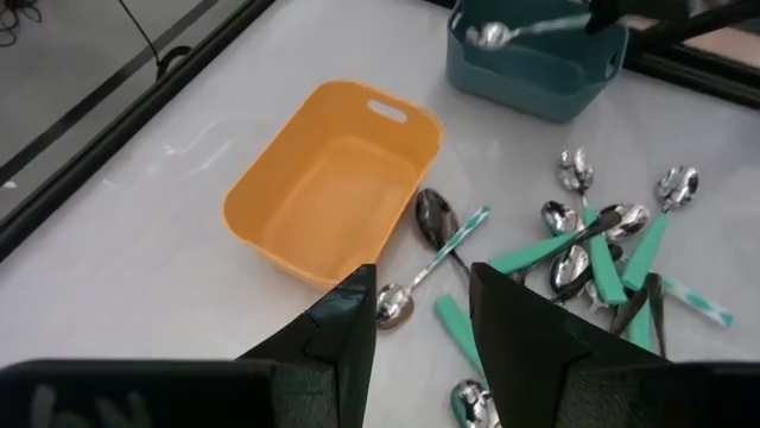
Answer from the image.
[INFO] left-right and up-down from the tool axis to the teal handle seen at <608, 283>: right: 8.0 inches / down: 5.0 inches
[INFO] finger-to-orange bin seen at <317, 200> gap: 12.9 inches
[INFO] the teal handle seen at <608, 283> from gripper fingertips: 12.9 inches
